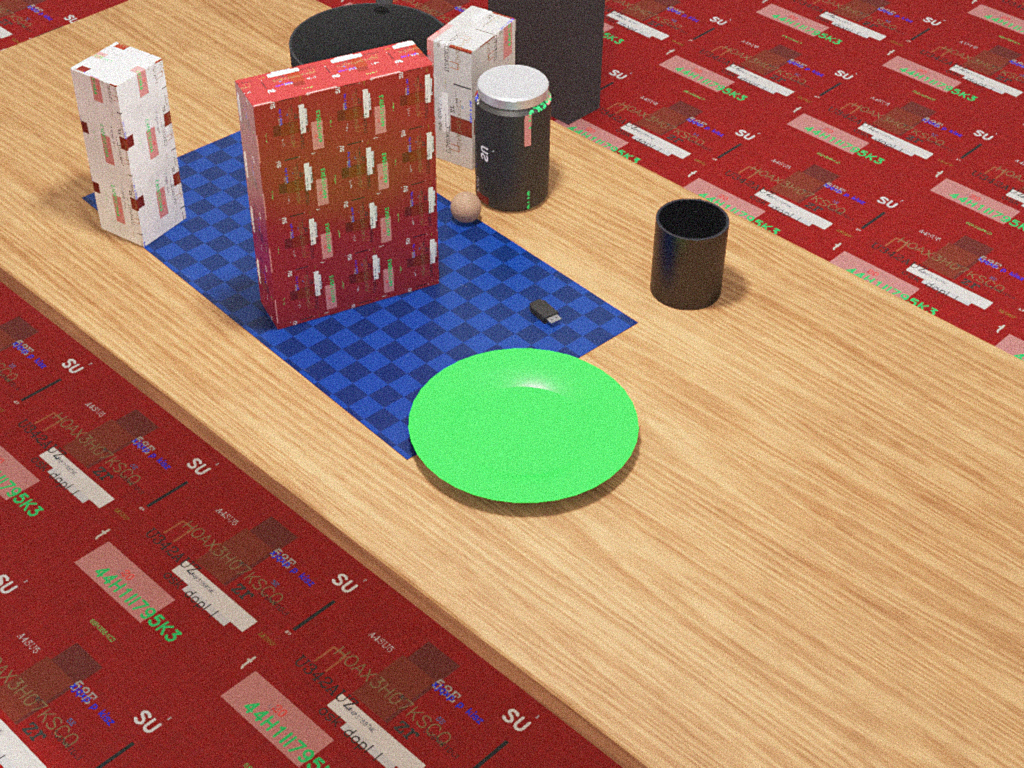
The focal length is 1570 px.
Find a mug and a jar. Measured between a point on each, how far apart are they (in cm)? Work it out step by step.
Mug: at (688, 260), depth ≈ 168.2 cm
Jar: at (512, 137), depth ≈ 179.4 cm
Gap in the image plane ≈ 24.0 cm
Depth gap = 179.4 − 168.2 = 11.2 cm
Straight-line distance = √(gap in the image plane² + depth gap²) = √(24.0² + 11.2²) = 26.5 cm
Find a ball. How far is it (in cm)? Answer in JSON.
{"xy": [465, 207], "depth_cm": 182.2}
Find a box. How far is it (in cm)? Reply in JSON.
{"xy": [461, 73], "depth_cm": 185.6}
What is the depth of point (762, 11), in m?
3.594
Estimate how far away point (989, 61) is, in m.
3.428
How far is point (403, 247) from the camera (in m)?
1.702
